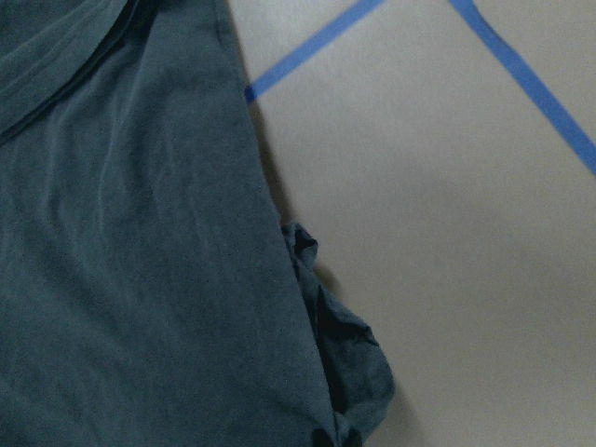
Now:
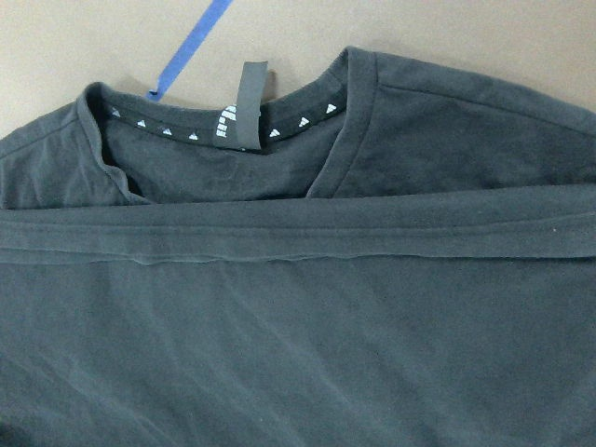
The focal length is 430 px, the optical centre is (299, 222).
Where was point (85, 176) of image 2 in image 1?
out of view
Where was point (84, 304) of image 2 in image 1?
out of view
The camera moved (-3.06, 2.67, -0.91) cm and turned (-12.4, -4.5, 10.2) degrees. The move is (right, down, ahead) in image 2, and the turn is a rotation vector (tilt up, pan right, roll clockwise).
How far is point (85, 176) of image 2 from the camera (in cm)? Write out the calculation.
In image 1: out of view, so can't triangulate
Estimated depth ≈ 31.2 cm
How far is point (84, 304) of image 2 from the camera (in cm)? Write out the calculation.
In image 1: out of view, so can't triangulate
Estimated depth ≈ 33.7 cm
